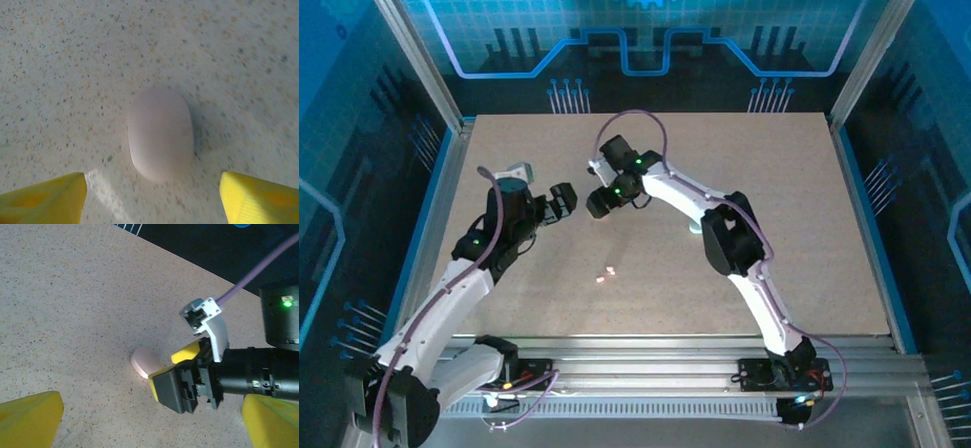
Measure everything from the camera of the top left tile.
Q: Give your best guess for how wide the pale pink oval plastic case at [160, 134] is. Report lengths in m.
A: 0.040
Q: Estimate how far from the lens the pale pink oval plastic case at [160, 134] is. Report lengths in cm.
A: 11.1
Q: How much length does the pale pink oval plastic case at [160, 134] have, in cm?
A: 5.8
